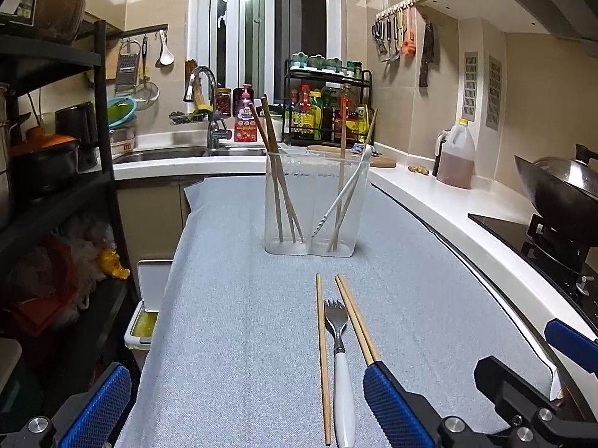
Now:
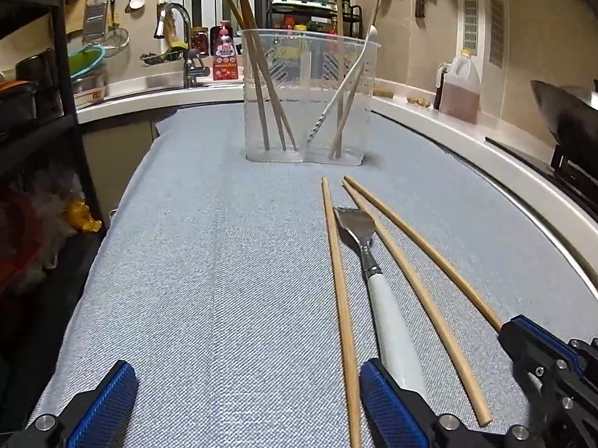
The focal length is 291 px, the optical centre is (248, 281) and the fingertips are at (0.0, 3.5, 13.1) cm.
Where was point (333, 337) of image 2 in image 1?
[312, 387]
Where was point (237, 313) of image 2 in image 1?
[260, 372]
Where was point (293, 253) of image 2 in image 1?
[293, 336]
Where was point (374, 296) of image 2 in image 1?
[337, 366]
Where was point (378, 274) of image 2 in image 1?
[341, 353]
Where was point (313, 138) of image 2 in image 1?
[316, 234]
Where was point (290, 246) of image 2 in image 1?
[292, 331]
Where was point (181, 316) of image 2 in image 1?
[228, 372]
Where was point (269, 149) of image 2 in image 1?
[282, 241]
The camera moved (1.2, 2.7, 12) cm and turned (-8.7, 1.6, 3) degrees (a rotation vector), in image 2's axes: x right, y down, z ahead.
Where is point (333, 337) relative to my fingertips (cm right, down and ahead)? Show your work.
In image 1: (312, 387)
Lens distortion: too large to triangulate
Estimated depth: about 13.2 cm
Right of the camera: about 4.0 cm
Down from the camera: about 2.7 cm
From the fingertips = (right, down, depth) - fingertips = (4.0, 2.7, 13.2) - (0.0, 3.5, 13.1) = (4.0, -0.8, 0.1) cm
Between the fingers? maybe
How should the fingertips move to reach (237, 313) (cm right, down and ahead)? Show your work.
In image 1: (260, 372)
Lens distortion: too large to triangulate
Estimated depth: about 14.4 cm
Right of the camera = (x - centre x) * depth / focal length = (237 - 248) * 14.4 / 291 = -0.5 cm
Down from the camera = (y - centre y) * depth / focal length = (313 - 281) * 14.4 / 291 = 1.6 cm
From the fingertips = (right, down, depth) - fingertips = (-0.5, 1.6, 14.4) - (0.0, 3.5, 13.1) = (-0.5, -1.9, 1.3) cm
Between the fingers? no
